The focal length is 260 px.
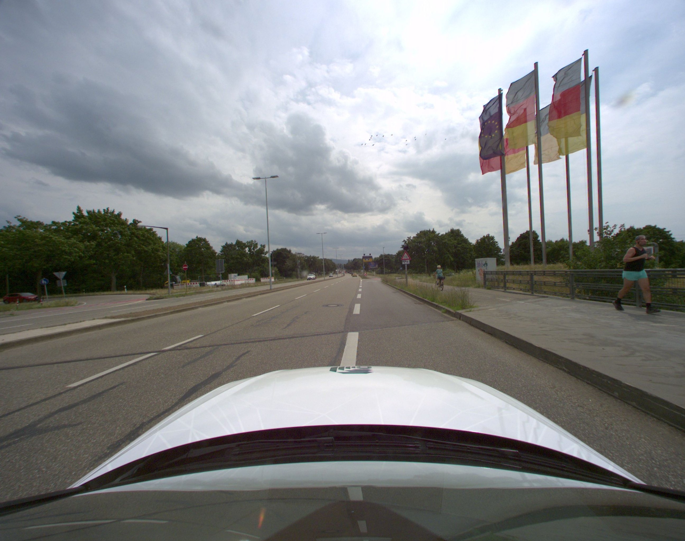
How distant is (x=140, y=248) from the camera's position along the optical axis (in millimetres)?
45792

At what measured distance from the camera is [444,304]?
1013cm

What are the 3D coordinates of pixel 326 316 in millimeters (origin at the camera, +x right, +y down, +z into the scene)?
(-712, 1638, 8929)

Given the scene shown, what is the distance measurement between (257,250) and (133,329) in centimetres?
6397

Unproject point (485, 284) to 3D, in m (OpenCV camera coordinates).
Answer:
(8.51, 0.91, 15.79)

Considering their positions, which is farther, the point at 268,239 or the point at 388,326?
the point at 268,239

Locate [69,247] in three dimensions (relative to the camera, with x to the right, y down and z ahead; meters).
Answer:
(-33.31, -2.55, 30.68)

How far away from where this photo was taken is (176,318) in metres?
9.30

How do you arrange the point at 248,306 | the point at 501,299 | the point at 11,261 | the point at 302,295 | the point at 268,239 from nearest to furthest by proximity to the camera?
the point at 501,299 → the point at 248,306 → the point at 302,295 → the point at 268,239 → the point at 11,261

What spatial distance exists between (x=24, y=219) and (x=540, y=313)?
157 feet

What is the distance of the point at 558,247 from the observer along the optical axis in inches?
2691

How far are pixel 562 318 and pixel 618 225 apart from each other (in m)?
7.93

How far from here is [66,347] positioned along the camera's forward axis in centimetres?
570

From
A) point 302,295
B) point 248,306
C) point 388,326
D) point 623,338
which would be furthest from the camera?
point 302,295

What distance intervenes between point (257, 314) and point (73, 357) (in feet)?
17.4

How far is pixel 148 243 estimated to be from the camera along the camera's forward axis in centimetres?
4829

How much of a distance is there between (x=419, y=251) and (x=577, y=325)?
213 ft

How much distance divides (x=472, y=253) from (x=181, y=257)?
79.3 metres

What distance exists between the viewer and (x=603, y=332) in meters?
4.93

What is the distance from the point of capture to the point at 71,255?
99.1ft

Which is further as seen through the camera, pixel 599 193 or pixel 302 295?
pixel 599 193

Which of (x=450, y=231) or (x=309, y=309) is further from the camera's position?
(x=450, y=231)

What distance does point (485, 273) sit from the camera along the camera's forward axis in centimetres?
1580
